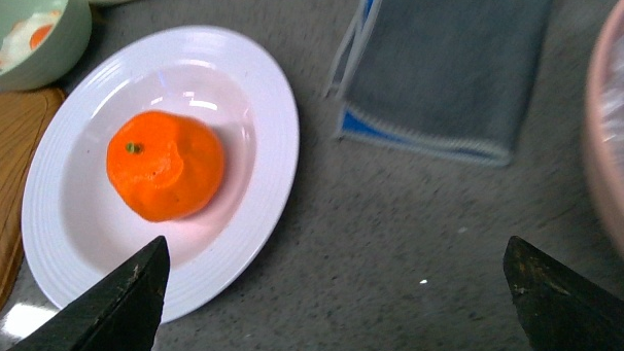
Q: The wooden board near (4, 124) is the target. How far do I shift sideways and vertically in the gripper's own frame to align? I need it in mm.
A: You'd move 284 mm to the left and 97 mm down.
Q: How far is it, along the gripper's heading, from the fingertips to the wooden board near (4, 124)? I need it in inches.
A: 10.7 in more.
